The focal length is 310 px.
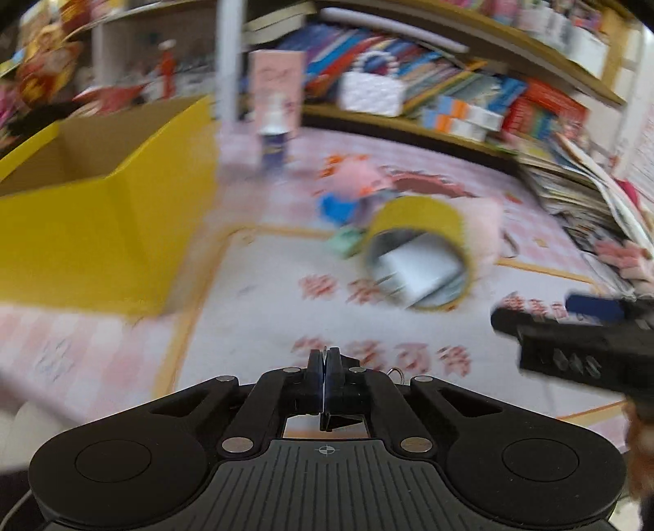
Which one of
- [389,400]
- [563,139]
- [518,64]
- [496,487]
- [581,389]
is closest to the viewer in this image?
[496,487]

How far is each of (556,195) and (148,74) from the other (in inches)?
39.74

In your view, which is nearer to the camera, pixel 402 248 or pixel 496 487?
pixel 496 487

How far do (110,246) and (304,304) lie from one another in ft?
0.480

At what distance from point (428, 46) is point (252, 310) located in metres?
0.633

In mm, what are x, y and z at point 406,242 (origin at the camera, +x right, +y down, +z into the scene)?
(62, -32, 236)

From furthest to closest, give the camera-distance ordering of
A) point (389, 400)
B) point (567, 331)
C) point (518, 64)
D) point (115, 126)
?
point (518, 64)
point (115, 126)
point (567, 331)
point (389, 400)

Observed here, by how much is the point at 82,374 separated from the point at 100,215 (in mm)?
116

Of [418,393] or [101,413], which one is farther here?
[101,413]

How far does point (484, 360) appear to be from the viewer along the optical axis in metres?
0.215

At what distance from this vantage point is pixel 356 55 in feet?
1.641

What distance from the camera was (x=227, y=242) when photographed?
0.274 meters

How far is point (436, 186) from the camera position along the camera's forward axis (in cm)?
43.0

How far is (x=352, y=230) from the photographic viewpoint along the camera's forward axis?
28.2cm

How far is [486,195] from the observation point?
0.450 meters

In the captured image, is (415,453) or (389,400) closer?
(415,453)

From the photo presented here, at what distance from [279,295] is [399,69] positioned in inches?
22.30

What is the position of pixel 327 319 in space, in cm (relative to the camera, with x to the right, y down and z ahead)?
(-0.1, 2.8, 22.7)

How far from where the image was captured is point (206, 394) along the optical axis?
3.23 inches

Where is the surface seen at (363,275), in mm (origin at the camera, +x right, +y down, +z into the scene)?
(31, -6, 266)

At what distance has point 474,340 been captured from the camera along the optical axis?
0.751 ft

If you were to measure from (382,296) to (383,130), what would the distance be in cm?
45.4

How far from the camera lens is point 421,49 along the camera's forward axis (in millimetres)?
483
